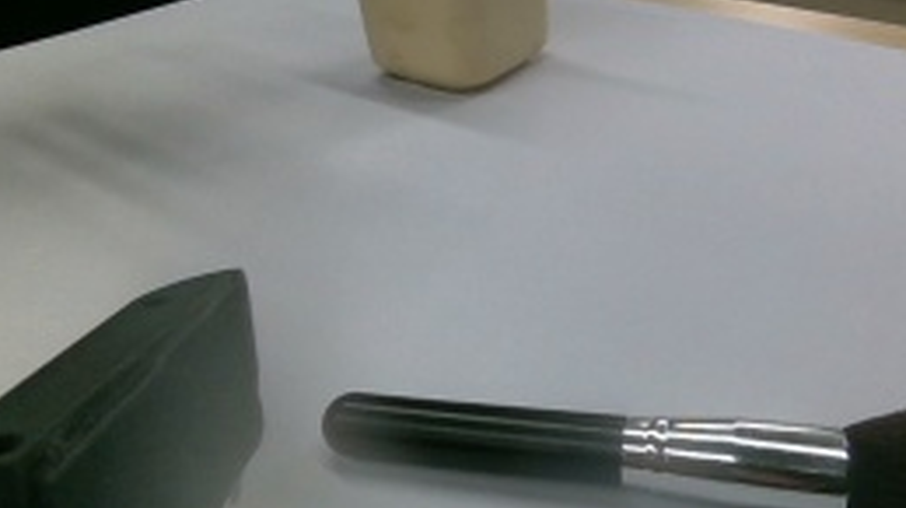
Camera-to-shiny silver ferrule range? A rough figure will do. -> 17 cm
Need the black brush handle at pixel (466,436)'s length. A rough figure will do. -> 8 cm
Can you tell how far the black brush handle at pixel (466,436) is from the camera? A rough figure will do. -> 19 cm
